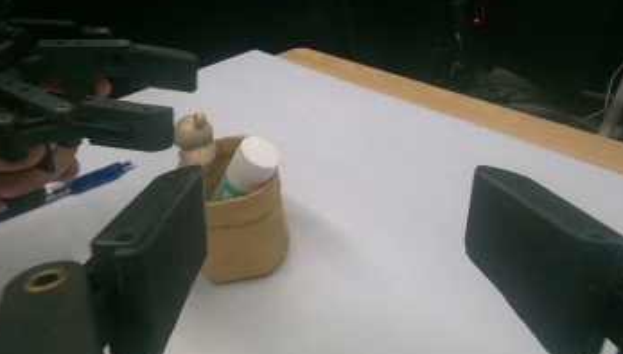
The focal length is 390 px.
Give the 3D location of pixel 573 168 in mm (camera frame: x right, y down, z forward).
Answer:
(239, -8, 365)

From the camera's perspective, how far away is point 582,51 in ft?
5.003

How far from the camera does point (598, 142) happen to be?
426 mm

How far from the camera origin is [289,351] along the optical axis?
0.234 meters

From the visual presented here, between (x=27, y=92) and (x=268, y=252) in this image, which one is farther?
(x=268, y=252)

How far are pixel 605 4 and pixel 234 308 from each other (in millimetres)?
1731

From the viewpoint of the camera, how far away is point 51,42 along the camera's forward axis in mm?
216

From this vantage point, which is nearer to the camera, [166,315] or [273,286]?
[166,315]

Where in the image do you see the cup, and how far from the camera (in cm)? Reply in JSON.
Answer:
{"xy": [246, 227], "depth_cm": 24.0}

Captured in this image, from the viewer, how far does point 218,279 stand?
0.266 m

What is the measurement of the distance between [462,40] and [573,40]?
0.457 metres

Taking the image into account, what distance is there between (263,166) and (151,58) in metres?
0.096

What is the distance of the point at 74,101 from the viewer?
0.230 metres

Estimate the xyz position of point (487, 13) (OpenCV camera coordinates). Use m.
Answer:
(0.857, -0.799, 1.909)

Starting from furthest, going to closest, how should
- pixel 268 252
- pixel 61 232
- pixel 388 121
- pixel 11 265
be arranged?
pixel 388 121 > pixel 61 232 > pixel 11 265 > pixel 268 252

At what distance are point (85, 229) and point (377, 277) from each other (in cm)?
24.4

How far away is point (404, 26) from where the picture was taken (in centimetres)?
150.2

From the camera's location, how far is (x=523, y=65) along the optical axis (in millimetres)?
1807
